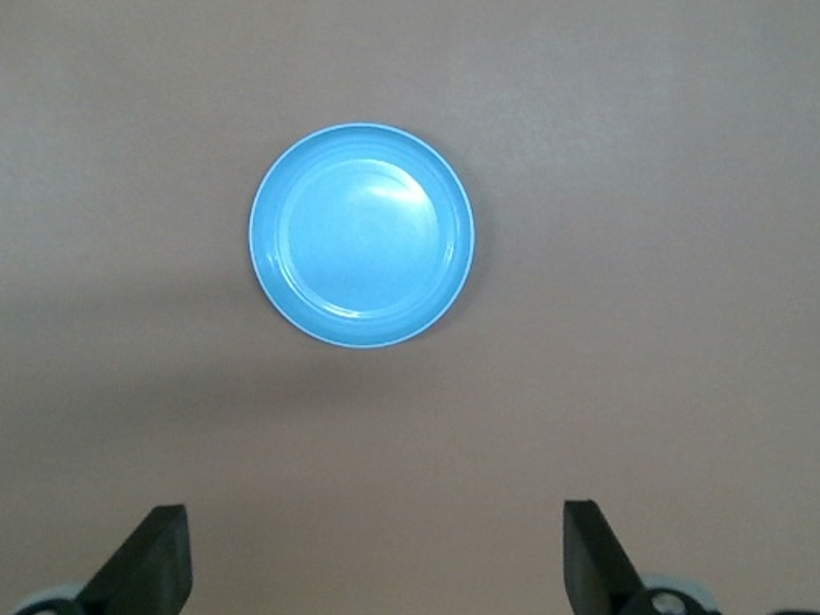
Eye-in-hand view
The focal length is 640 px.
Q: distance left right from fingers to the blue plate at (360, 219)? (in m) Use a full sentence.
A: The left/right gap between the gripper fingers and the blue plate at (360, 219) measures 0.04 m left.
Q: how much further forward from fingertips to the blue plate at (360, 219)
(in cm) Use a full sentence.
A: Ignoring sideways offset, the blue plate at (360, 219) is ahead of the fingertips along the tool axis by 42 cm.
